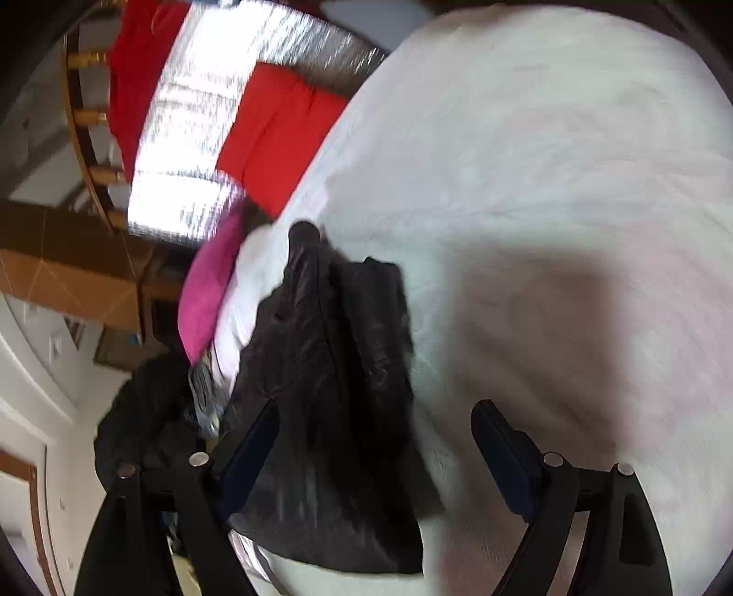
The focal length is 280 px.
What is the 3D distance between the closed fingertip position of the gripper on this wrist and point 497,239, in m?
0.103

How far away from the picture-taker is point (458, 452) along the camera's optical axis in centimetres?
12.5

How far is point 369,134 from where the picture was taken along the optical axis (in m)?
0.303

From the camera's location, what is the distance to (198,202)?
0.849 metres

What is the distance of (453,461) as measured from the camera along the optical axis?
12.6cm

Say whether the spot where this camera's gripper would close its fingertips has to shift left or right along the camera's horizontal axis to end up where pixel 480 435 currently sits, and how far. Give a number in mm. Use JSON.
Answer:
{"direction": "right", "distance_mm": 41}

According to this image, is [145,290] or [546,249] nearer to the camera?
[546,249]

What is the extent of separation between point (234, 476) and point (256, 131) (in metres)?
0.850

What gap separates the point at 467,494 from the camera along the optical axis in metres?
0.112

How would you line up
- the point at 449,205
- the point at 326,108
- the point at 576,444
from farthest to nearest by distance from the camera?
1. the point at 326,108
2. the point at 449,205
3. the point at 576,444

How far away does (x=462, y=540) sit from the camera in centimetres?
10.4

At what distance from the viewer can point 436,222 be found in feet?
0.576

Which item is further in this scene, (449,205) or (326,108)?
(326,108)

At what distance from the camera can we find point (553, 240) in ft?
0.344

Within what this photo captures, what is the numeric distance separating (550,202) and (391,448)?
0.512 ft

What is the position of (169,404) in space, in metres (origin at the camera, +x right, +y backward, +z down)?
(-0.691, -0.757, 0.280)

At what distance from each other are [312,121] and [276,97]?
155mm

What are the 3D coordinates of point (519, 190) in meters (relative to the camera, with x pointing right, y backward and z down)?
(0.078, -0.123, -0.070)

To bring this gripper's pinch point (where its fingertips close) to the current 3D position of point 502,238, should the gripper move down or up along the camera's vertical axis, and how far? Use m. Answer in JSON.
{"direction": "up", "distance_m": 0.080}

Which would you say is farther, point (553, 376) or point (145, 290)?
point (145, 290)

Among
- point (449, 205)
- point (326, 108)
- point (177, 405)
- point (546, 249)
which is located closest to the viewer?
point (546, 249)

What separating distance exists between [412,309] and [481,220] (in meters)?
0.071

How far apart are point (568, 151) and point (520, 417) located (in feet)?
0.437

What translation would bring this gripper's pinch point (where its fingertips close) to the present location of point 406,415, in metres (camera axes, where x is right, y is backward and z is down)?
(0.020, -0.030, 0.018)

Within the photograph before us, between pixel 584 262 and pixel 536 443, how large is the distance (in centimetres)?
7.8

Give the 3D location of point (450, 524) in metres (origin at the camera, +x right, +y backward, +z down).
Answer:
(0.040, -0.113, 0.103)

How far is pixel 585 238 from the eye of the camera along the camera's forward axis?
0.299 ft
